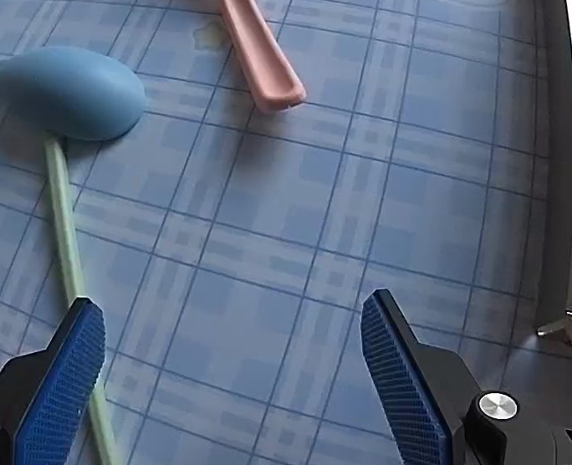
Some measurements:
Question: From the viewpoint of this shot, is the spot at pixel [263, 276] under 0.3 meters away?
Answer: Yep.

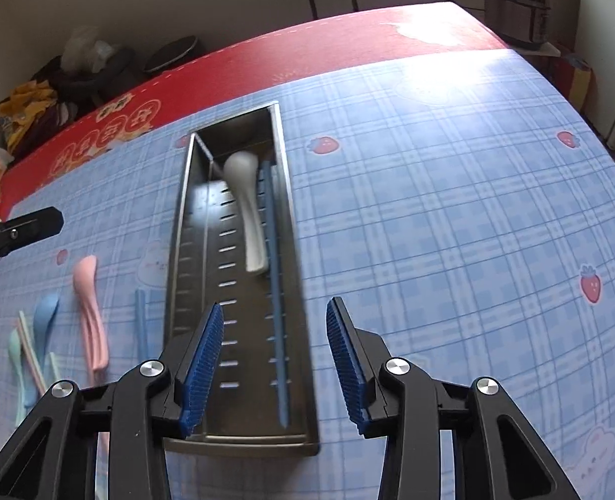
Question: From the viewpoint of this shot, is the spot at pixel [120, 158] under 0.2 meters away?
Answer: Nope.

